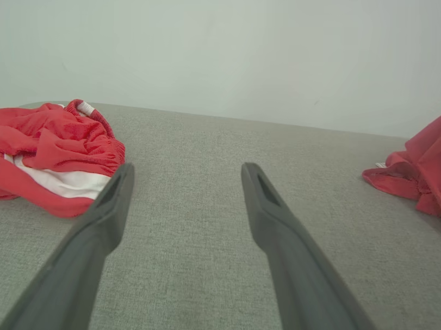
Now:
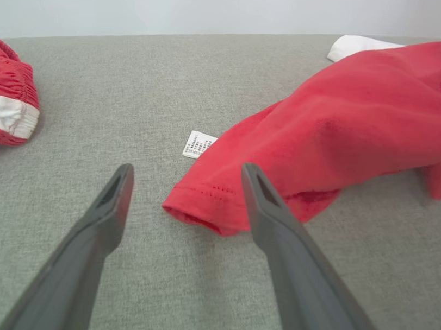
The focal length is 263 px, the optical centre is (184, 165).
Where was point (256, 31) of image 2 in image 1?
[313, 120]
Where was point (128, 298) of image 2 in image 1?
out of view
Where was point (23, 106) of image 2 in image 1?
hidden
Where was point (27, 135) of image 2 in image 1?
hidden
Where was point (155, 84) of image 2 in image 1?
[219, 173]
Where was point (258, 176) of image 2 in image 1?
on the gripper
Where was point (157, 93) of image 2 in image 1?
[221, 182]
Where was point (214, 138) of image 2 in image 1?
hidden
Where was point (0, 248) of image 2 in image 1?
hidden
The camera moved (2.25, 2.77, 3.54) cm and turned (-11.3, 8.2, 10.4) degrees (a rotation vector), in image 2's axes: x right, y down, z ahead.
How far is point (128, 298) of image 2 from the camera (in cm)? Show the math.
Match in image 1: out of view, so can't triangulate
Depth by eye ≈ 13.7 cm
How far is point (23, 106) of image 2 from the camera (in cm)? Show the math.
Match in image 1: hidden, so can't triangulate
Depth by eye ≈ 18.5 cm
